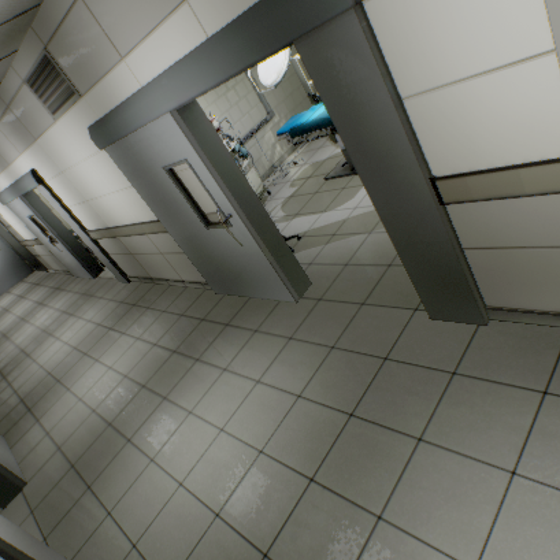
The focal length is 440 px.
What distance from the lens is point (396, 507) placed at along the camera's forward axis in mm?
2408

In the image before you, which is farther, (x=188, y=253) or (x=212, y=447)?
(x=188, y=253)

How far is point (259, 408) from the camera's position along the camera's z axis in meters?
3.50

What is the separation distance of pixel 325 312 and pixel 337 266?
680mm

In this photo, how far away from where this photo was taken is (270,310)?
452cm

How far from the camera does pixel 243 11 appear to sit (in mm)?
2445

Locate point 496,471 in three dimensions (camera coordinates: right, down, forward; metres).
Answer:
(1.08, 0.96, 2.31)

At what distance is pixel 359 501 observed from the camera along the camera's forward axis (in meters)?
2.53

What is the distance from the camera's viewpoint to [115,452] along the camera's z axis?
13.1ft

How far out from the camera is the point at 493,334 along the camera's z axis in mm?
2959

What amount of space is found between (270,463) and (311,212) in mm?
3563

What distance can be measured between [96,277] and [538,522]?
850 centimetres

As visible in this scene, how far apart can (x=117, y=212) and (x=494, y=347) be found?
4.71 metres

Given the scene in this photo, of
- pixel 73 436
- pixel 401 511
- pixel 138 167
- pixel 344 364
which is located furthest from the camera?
pixel 73 436

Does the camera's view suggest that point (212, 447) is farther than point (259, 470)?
Yes

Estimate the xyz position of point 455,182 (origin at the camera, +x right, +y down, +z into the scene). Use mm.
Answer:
(921, -520, 2420)

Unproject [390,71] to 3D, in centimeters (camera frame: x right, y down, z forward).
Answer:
(54, -104, 223)

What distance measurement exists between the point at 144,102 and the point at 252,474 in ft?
9.53

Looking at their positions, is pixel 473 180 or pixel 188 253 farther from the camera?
pixel 188 253

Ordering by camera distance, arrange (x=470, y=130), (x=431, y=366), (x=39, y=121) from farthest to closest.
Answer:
(x=39, y=121) > (x=431, y=366) > (x=470, y=130)

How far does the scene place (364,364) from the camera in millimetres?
3303

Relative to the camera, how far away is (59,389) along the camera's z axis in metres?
5.65

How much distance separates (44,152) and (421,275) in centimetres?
523
